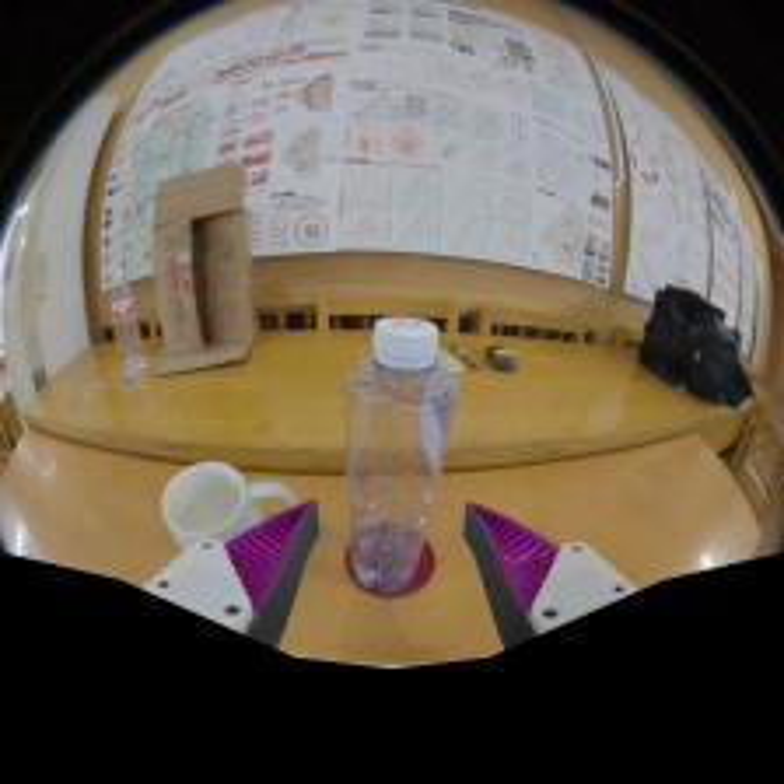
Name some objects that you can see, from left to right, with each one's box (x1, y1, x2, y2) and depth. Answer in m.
1. cardboard box: [154, 164, 259, 374], 0.492 m
2. white mug: [161, 462, 298, 550], 0.237 m
3. clear plastic bottle: [346, 318, 458, 595], 0.144 m
4. dark red coaster: [346, 539, 434, 598], 0.257 m

